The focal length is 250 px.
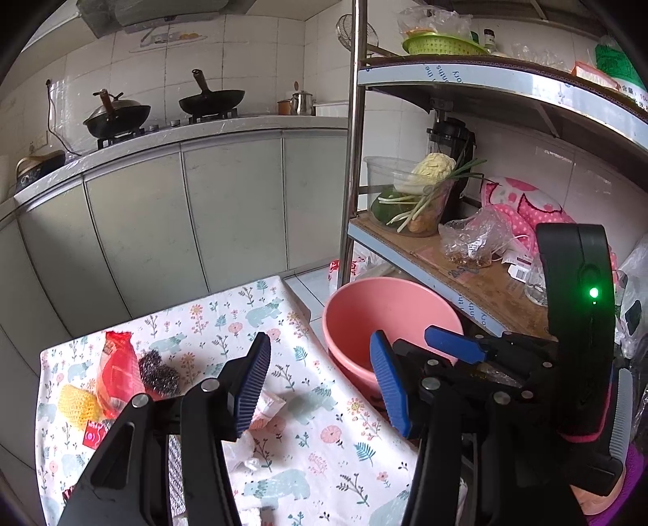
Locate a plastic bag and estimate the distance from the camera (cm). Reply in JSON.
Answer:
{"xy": [474, 238], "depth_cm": 39.3}

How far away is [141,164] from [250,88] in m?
0.88

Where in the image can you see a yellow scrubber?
[76,399]

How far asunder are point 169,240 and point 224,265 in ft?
0.89

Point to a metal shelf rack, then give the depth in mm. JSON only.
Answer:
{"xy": [446, 258], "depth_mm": 458}

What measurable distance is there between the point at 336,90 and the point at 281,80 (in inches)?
16.36

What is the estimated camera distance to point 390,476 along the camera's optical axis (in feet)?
0.60

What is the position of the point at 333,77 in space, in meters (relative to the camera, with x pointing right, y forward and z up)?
(0.056, 1.007, 1.042)

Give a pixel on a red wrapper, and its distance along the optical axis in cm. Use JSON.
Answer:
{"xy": [116, 368], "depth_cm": 22.9}

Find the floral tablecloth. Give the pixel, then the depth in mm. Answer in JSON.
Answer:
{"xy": [325, 440], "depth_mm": 224}

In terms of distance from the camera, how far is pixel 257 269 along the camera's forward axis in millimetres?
1128

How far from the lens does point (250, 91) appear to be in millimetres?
1115

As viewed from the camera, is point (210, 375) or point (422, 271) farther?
point (422, 271)

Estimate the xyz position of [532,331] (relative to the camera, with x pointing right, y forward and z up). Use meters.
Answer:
(0.341, 0.289, -0.092)

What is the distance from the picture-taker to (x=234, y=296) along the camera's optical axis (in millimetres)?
402

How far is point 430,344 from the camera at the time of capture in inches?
7.37

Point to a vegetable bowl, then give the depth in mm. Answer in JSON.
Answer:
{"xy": [413, 197], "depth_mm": 503}

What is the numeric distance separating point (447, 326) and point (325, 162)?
890 millimetres

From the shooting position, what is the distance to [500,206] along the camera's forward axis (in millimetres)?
487

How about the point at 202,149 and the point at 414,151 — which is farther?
the point at 414,151

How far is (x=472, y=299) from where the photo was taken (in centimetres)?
37.7

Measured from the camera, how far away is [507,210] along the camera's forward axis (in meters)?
0.47

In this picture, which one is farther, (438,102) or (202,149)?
(202,149)
